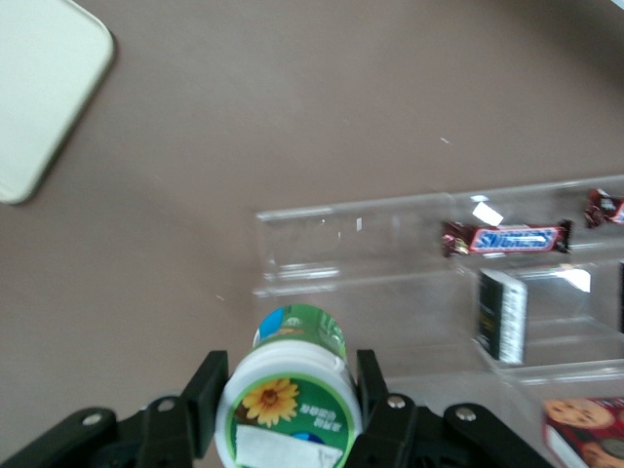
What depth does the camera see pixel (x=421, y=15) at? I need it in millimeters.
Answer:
About 450 mm
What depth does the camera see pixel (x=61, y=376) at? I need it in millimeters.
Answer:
About 515 mm
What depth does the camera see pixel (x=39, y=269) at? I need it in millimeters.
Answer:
About 503 mm
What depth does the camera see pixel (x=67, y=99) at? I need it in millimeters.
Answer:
About 477 mm
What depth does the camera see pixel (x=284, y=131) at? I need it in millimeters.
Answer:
About 470 mm
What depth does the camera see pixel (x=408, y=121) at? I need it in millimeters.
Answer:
About 462 mm
